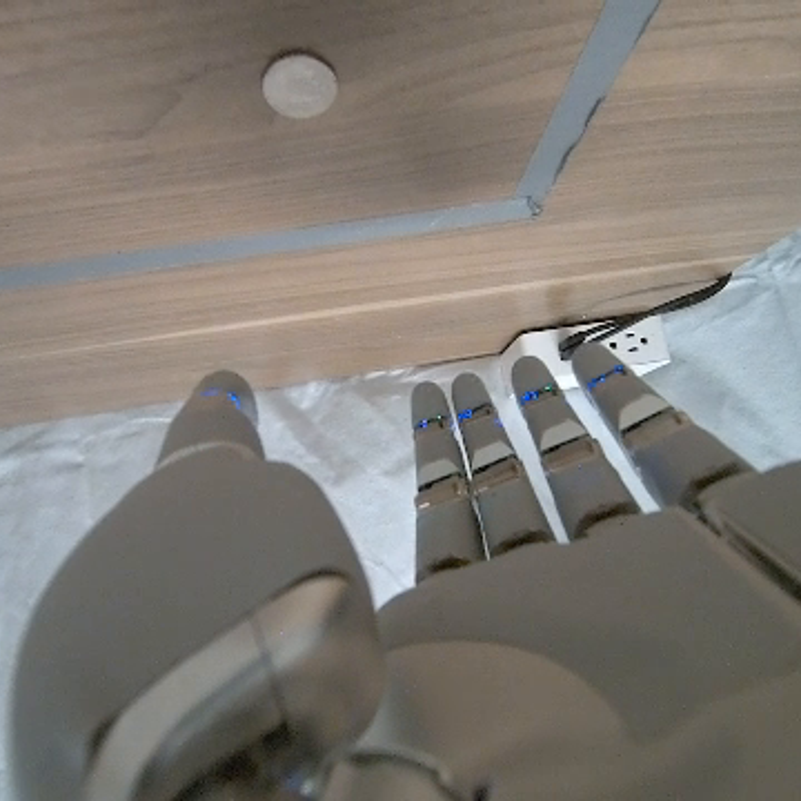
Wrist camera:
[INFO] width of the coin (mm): 23
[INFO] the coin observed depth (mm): 158
